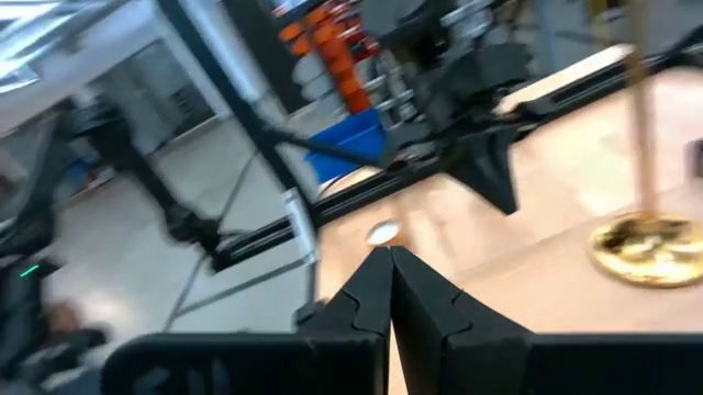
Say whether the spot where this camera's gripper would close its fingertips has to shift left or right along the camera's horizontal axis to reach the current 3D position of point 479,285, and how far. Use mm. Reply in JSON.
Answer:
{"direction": "right", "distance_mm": 88}

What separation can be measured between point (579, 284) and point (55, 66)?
6.556 meters

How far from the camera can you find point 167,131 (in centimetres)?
573.0

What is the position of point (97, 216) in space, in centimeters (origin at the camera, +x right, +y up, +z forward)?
(-391.1, -25.9, 538.2)

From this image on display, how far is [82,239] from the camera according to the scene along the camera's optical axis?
487.6 cm

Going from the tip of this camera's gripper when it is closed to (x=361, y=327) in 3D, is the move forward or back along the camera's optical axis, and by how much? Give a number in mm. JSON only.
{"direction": "back", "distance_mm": 50}

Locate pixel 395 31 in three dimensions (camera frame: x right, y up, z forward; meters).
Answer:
(0.036, 0.141, 0.296)

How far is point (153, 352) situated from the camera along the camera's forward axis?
0.113 feet

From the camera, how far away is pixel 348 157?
68.5cm

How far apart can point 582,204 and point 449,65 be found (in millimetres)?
316

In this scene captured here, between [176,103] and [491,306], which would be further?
[176,103]

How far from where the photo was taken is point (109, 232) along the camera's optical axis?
4.592m

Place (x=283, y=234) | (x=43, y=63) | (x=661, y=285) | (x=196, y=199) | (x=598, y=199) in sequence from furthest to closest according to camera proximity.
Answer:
1. (x=43, y=63)
2. (x=196, y=199)
3. (x=283, y=234)
4. (x=598, y=199)
5. (x=661, y=285)

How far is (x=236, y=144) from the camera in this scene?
5108mm

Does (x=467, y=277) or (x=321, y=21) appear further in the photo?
(x=321, y=21)

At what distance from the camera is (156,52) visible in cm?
529.1

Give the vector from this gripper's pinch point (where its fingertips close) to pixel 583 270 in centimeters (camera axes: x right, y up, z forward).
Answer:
(15.1, -3.1, 13.8)

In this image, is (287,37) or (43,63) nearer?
(287,37)

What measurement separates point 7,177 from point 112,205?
126.6 cm

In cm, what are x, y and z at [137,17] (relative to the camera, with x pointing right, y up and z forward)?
(-304.3, 258.6, 497.3)

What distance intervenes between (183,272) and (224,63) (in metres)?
2.597

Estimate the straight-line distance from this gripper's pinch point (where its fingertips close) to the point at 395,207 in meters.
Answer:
0.579

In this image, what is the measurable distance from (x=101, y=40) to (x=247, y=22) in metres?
2.341

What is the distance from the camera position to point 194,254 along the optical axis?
9.714 ft

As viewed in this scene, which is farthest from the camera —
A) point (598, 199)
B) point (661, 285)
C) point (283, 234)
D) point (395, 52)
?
point (283, 234)

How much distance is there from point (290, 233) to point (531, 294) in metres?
0.580

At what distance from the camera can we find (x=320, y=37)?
2.464 m
